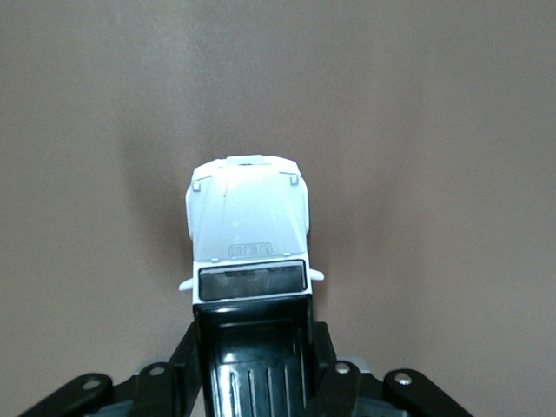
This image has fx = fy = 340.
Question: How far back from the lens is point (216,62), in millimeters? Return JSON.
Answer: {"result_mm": 153}

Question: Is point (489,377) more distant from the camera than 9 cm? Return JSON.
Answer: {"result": true}

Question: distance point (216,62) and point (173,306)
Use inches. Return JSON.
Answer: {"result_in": 4.7}

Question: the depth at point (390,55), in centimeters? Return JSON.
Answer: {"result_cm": 16.0}

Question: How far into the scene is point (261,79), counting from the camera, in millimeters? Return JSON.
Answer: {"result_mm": 156}

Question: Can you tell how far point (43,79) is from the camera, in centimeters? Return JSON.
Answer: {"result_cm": 14.8}

